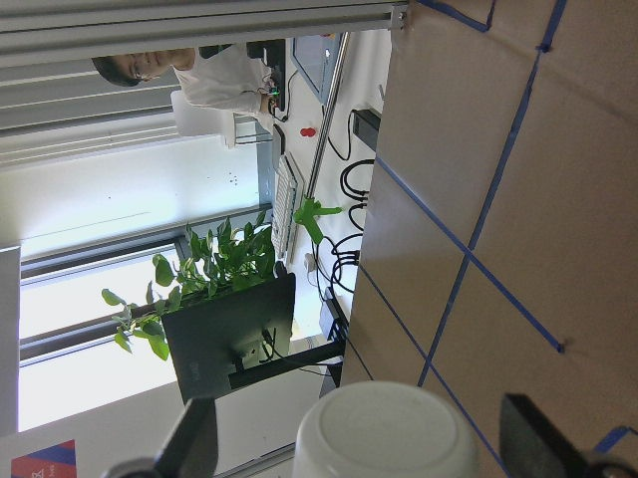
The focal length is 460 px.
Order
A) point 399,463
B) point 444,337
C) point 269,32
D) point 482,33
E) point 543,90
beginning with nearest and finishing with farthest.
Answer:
point 399,463
point 543,90
point 482,33
point 269,32
point 444,337

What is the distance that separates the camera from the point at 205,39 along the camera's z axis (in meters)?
0.487

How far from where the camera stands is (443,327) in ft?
2.235

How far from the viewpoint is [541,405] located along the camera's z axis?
529 millimetres

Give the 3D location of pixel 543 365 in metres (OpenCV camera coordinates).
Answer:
(0.246, 0.140, 0.511)

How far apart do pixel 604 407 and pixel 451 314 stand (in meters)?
0.232

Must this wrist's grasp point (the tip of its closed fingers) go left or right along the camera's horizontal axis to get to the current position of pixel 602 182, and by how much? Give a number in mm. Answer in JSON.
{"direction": "right", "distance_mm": 228}

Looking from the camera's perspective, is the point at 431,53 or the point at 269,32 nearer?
the point at 269,32

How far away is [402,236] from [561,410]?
0.321 metres

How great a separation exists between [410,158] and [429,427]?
21.51 inches

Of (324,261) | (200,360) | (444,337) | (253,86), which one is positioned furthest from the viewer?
(253,86)

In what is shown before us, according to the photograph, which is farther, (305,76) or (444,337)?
(305,76)

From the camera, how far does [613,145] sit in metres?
0.377

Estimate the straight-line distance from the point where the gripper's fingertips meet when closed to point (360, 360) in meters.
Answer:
0.883

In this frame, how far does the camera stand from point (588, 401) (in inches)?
18.33

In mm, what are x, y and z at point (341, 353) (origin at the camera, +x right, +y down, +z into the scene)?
(53, 300, 1217)

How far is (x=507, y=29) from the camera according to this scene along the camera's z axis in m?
0.445

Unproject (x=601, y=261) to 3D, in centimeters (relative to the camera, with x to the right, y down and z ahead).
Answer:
(25.1, 2.0, 41.3)

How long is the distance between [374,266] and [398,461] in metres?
0.713

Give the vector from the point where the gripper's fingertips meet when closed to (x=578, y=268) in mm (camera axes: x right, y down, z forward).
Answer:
(232, -30, 277)

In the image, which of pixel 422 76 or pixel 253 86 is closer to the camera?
pixel 422 76

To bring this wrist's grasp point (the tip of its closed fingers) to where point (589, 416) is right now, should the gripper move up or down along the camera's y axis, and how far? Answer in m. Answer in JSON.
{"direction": "down", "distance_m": 0.123}

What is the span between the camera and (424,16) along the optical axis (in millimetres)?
548

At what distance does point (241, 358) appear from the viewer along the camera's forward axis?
1.222 metres

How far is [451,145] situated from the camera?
0.564m

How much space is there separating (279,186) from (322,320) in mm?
431

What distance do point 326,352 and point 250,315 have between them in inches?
9.44
